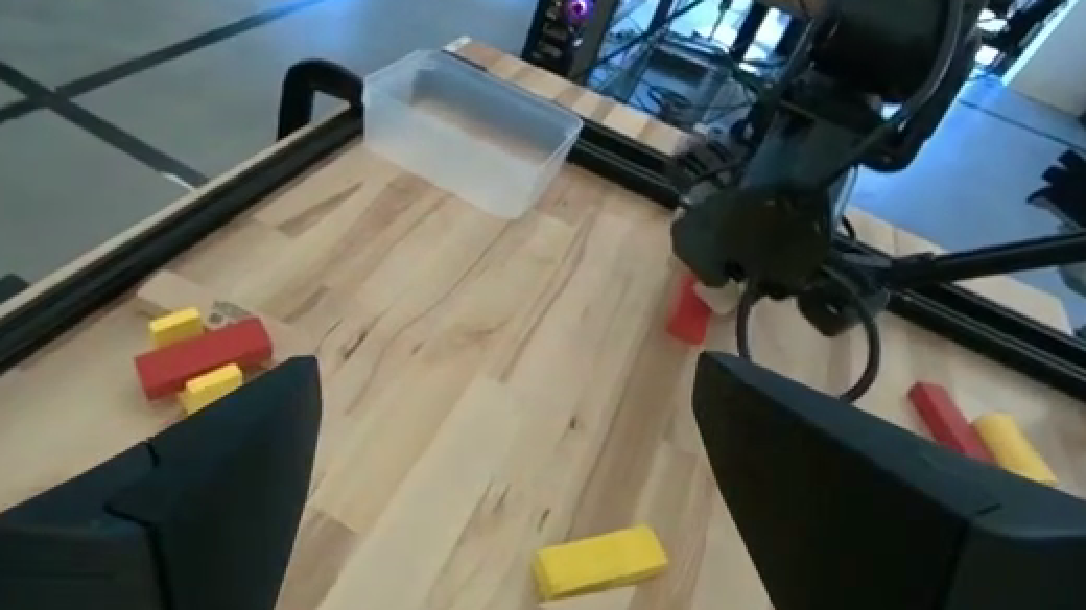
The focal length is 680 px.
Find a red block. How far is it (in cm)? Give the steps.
Position in the image: (237, 343)
Edges: (139, 380), (268, 337)
Span in pixels = √((268 − 139)² + (380 − 337)²) = 136 px
Real span ≈ 7.6 cm
Depth = focal length × real span / span in pixels = 680 × 7.6 / 136 = 38.0 cm
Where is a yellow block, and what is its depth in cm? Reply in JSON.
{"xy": [589, 565], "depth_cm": 36.9}
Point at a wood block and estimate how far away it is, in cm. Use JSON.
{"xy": [176, 326], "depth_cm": 40.8}
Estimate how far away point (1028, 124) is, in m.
3.986
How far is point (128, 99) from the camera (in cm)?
215.1
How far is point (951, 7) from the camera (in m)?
0.344
